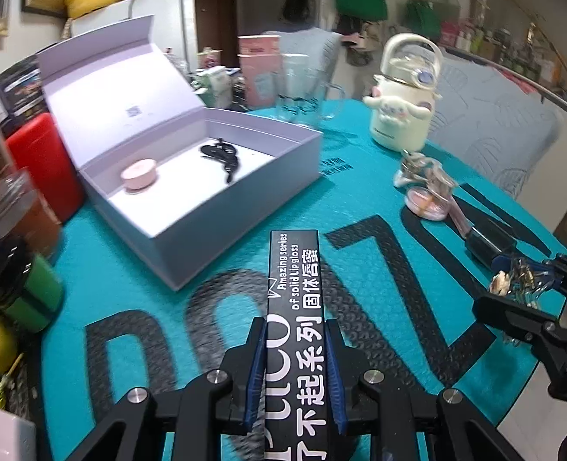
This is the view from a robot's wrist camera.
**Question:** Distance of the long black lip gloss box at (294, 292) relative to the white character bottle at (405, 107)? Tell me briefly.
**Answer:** Estimated: 328mm.

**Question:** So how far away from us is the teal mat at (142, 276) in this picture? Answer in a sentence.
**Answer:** It's about 213mm away.

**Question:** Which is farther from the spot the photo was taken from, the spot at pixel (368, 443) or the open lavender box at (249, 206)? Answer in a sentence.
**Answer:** The open lavender box at (249, 206) lies farther out.

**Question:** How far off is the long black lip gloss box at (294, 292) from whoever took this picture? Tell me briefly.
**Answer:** Roughly 116mm from the viewpoint.

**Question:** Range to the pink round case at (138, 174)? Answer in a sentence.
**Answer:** The depth is 303mm.

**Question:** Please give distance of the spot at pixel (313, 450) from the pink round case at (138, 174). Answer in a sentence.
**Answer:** I get 342mm.

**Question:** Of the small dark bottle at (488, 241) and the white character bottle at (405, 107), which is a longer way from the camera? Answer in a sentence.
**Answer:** That would be the white character bottle.

